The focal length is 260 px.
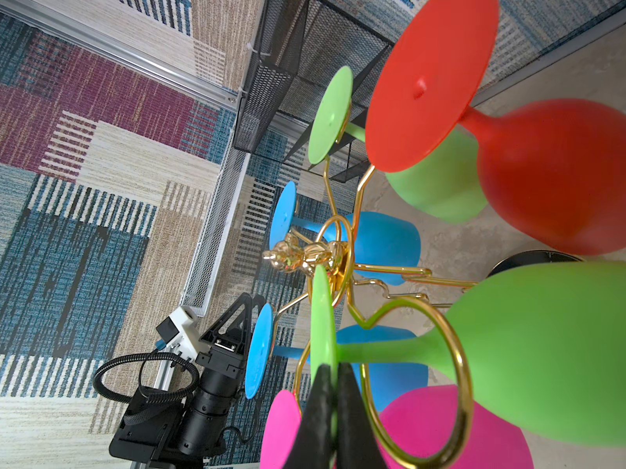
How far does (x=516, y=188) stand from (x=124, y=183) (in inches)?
29.01

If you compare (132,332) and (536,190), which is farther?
(132,332)

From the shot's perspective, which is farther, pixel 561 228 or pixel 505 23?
pixel 505 23

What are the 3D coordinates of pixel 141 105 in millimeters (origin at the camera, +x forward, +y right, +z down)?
(656, -402, -285)

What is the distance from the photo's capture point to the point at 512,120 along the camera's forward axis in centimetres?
12.9

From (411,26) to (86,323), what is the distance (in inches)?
29.54

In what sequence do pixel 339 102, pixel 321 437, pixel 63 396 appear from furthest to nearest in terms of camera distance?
1. pixel 63 396
2. pixel 339 102
3. pixel 321 437

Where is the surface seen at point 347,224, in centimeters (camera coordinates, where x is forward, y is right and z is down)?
(17.7, 2.4, -0.6)

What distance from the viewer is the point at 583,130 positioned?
0.119m

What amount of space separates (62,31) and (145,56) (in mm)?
149

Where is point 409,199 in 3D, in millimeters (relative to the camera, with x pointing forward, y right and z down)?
(261, 99, -33)

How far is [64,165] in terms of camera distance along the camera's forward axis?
600mm

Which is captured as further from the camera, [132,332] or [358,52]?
[132,332]

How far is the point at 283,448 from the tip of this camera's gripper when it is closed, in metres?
0.093

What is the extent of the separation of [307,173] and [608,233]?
0.707 metres

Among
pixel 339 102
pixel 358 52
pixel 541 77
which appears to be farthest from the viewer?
pixel 358 52

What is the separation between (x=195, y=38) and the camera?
54.9 cm

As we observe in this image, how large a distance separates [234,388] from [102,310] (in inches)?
16.06

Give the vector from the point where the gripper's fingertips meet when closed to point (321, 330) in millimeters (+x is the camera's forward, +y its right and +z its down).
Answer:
(7, -3, -15)

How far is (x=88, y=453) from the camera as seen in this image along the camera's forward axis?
23.04 inches

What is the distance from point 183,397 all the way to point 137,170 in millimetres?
498

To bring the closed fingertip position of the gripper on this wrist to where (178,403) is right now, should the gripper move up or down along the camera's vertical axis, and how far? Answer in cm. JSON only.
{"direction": "down", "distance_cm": 16.1}

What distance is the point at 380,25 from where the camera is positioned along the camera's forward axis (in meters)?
0.425

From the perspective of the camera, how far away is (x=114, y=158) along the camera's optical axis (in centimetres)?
63.1

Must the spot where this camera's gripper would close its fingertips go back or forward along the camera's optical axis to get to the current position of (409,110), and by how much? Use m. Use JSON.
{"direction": "forward", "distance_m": 0.021}

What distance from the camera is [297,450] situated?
0.201 ft

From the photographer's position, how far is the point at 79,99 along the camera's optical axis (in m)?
0.615
